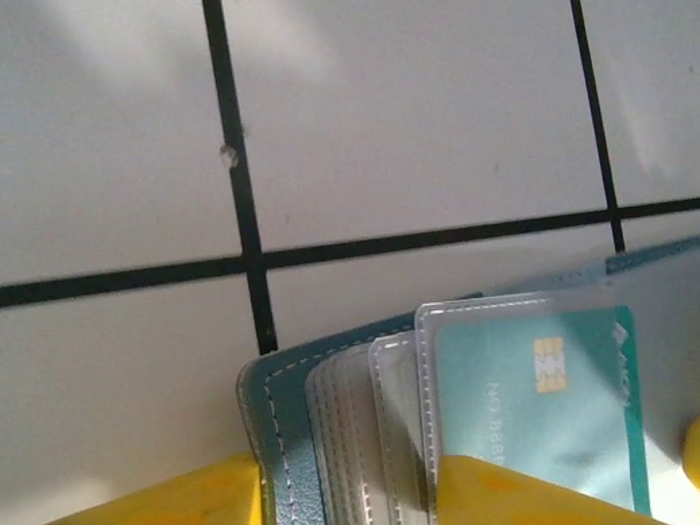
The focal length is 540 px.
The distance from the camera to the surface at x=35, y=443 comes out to 85 mm.
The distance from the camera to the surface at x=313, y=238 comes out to 109 mm.
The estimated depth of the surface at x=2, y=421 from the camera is 83 mm.
